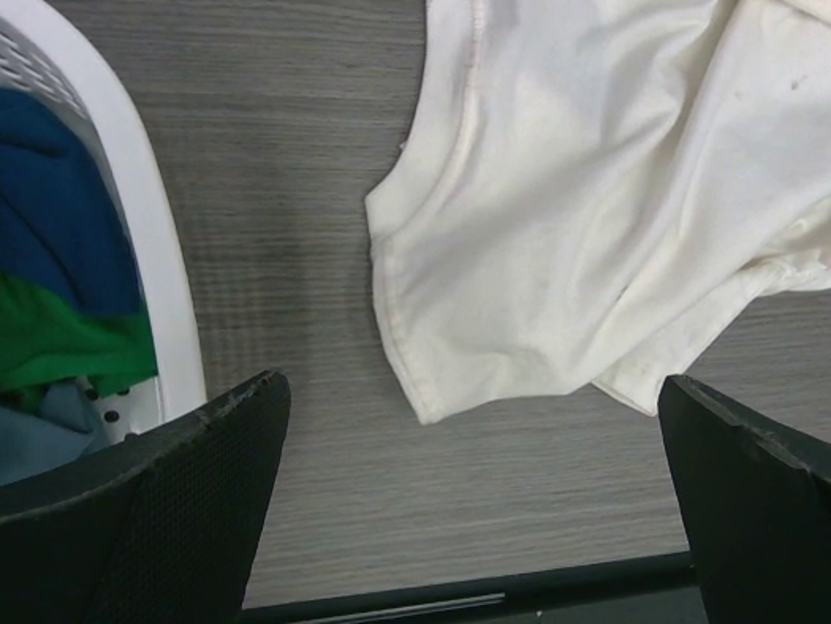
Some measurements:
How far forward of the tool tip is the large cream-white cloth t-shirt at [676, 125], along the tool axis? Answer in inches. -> 7.5
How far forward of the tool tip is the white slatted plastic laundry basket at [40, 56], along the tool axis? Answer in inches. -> 3.7
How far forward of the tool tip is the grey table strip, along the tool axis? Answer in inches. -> 7.1
